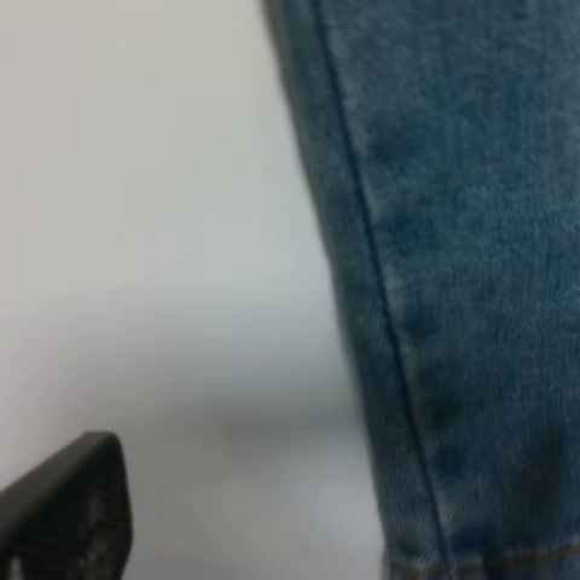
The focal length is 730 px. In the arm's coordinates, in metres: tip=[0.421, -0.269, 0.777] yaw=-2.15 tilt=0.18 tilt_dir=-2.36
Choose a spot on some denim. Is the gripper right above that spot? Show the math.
Denim: at (540, 174)
Going straight down, the gripper lands at: (357, 342)
Error right in the picture ~ 0.040 m
Error up in the picture ~ 0.036 m
Picture right, in the arm's axes = (cos(yaw), sin(yaw)) = (cos(-2.15), sin(-2.15)) = (-0.547, -0.837)
Picture up, in the arm's axes = (-sin(yaw), cos(yaw)) = (0.837, -0.547)
Move = error right * picture right + error up * picture up = 0.040 * (-0.547, -0.837) + 0.036 * (0.837, -0.547) = (0.008, -0.053) m
Target = tip + move = (0.421, -0.269) + (0.008, -0.053) = (0.429, -0.322) m
Distance to move = sqrt(0.008**2 + (-0.053)**2) = 0.054 m
Lined up (within 0.02 m)? 0.054 >= 0.02, so no
